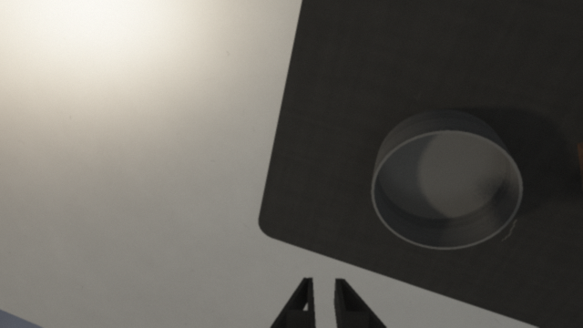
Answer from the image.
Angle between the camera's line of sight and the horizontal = 58°
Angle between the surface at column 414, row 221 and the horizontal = 87°
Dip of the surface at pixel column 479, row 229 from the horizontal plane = 89°
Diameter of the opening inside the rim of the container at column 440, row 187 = 5.6 centimeters
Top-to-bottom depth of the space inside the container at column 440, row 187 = 2.1 centimeters
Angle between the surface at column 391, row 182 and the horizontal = 0°
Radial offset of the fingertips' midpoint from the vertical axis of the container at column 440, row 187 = 4.3 centimeters
